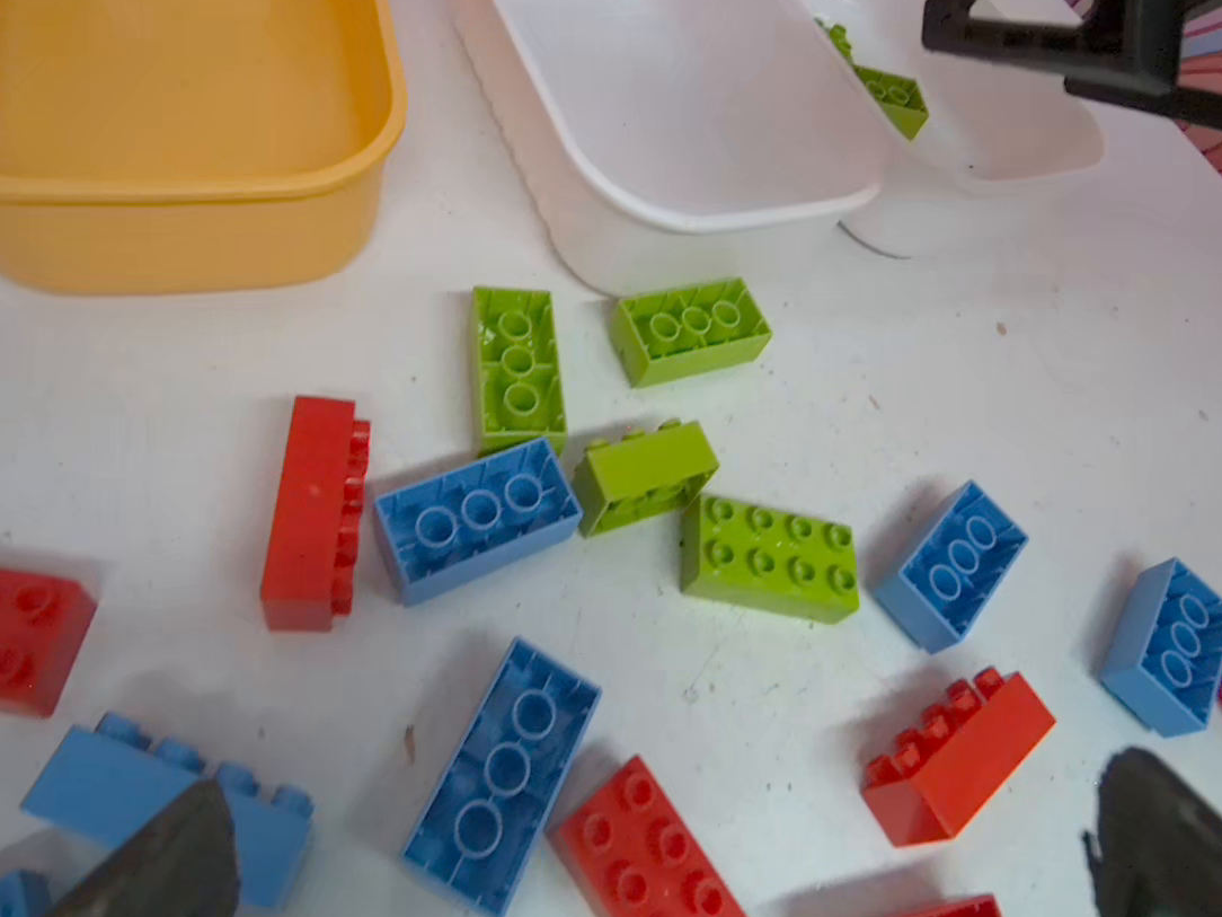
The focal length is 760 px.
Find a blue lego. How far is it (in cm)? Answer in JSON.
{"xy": [103, 786], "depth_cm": 18.4}
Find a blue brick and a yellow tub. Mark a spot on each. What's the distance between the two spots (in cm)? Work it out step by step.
Blue brick: pixel (486, 814), depth ≈ 21.6 cm
Yellow tub: pixel (125, 58), depth ≈ 34.0 cm
Gap across the image ≈ 31.2 cm
Depth gap = 34.0 − 21.6 = 12.4 cm
Distance = √(gap across the image² + depth gap²) = √(31.2² + 12.4²) = 33.6 cm
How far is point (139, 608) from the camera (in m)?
0.233
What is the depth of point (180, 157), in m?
0.321
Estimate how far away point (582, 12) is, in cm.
45.3
